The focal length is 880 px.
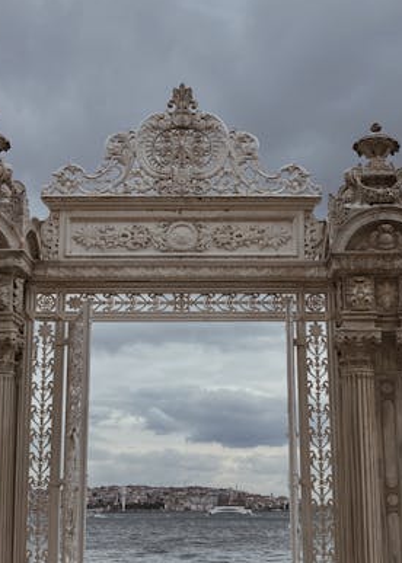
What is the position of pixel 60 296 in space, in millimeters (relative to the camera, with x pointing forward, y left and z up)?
(8234, 1322, -136)

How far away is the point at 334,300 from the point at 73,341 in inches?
96.5

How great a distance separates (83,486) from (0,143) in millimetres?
3364

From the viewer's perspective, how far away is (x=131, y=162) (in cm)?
838

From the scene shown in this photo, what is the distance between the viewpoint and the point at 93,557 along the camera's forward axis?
42532 mm

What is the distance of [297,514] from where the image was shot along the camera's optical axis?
7.77 m

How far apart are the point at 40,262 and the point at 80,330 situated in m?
0.78

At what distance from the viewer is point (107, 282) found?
26.7ft

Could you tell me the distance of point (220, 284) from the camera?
26.7ft

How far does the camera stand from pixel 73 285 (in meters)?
8.22

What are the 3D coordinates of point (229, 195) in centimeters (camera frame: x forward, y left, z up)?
(827, -27, 81)

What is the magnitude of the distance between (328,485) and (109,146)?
375cm

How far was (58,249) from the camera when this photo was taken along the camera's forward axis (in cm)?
830

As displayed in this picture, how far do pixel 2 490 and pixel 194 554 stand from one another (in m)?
39.0

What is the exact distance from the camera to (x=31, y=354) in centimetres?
814

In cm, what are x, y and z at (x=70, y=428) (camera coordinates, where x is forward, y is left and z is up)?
(797, 119, -134)

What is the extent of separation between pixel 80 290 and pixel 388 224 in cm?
291

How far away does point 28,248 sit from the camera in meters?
8.05
